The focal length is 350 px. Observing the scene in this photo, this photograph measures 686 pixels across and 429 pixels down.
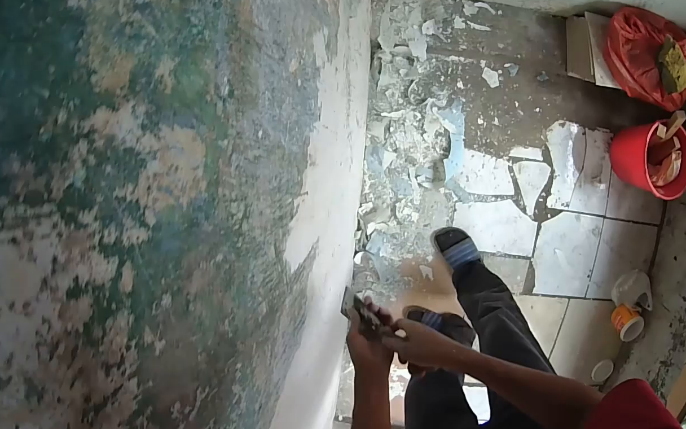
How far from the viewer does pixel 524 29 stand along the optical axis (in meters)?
0.923

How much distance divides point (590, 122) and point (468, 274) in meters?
0.700

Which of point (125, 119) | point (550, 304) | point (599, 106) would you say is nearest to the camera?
point (125, 119)

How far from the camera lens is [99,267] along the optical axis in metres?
0.173

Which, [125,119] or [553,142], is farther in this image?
[553,142]

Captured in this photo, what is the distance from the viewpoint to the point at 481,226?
3.599 feet

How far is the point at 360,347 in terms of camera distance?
515 mm

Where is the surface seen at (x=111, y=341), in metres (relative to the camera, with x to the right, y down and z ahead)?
(-0.155, 0.086, 0.184)

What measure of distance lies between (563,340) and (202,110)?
1.408 metres

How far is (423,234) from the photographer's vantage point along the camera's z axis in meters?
1.144

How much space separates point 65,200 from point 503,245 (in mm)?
1179

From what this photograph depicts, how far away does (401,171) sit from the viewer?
112.5 centimetres

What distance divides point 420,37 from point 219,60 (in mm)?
923

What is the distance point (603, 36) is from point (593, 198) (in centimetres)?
56.6

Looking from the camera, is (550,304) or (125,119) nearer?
(125,119)

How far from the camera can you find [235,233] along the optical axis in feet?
1.168

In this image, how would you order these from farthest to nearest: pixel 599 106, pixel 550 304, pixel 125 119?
pixel 550 304
pixel 599 106
pixel 125 119

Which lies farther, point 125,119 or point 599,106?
point 599,106

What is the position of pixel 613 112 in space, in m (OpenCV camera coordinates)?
(0.973, -0.360, 0.922)

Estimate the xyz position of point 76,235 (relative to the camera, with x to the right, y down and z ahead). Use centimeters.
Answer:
(-15.1, 1.2, 15.4)

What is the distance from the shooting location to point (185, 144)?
0.249 metres

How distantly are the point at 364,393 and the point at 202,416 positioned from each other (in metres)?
0.253

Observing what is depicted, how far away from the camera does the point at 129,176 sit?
19.4 cm
